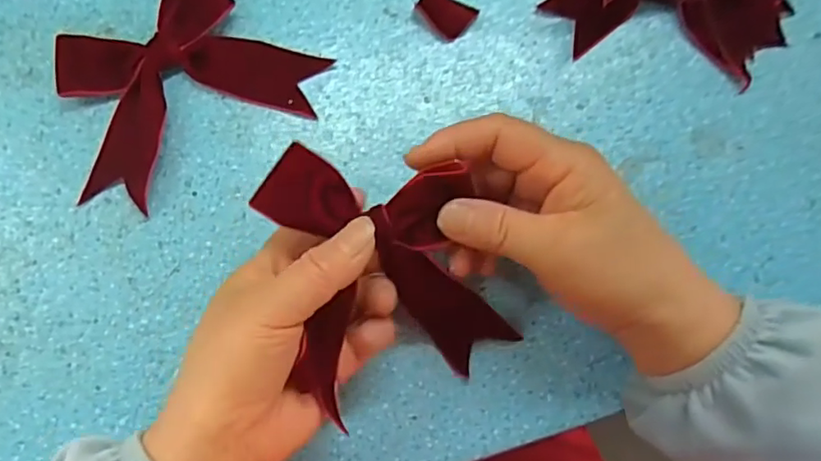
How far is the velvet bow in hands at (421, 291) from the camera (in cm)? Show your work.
Edge pixels: (265, 179), (346, 432)
True span ≈ 13.0 cm
Apparent span = √((346 − 265)² + (432 − 179)²) = 266 px
Focal length ≈ 600 px
Distance = focal length × true span ÷ apparent span = 600 × 13.0 ÷ 266 = 29.3 cm
